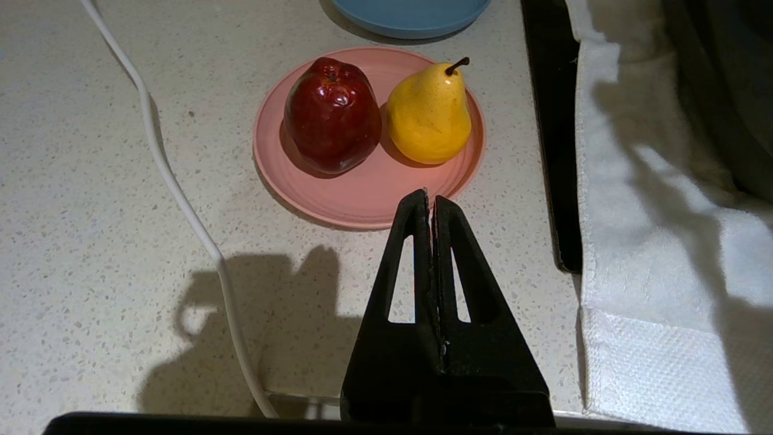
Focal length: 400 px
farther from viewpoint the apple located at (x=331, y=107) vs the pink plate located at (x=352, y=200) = The pink plate
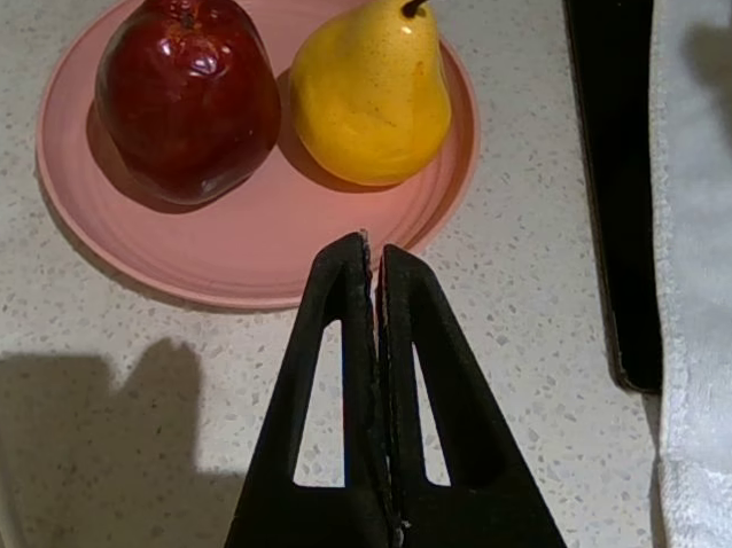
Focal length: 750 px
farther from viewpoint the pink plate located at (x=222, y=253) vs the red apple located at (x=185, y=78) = The pink plate
